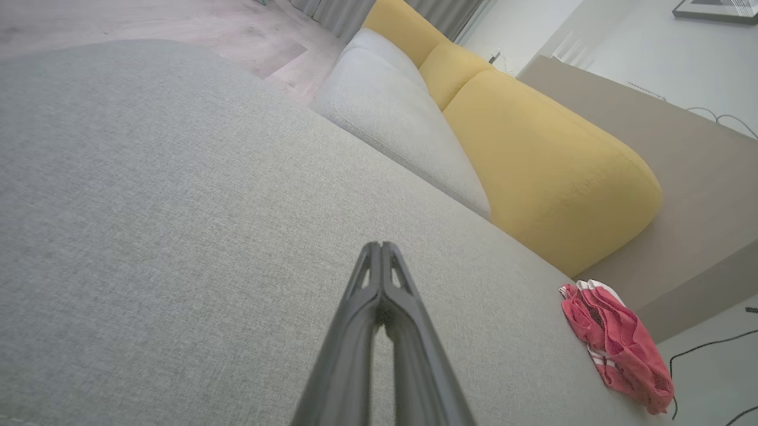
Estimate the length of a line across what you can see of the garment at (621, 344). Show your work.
Real size: about 8.8 cm
Endpoints: (593, 361), (647, 329)
Size in pixels = sqrt((647 - 593)^2 + (361 - 329)^2) = 63 px
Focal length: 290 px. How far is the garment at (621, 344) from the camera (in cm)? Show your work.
Distance from the camera = focal length * real size / size in pixels = 290 * 8.8 / 63 = 40.5 cm
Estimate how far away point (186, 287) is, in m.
0.178
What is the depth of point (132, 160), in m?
0.209
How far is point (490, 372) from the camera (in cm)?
28.4
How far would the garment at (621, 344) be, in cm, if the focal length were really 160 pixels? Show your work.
Distance from the camera = focal length * real size / size in pixels = 160 * 8.8 / 63 = 22.3 cm
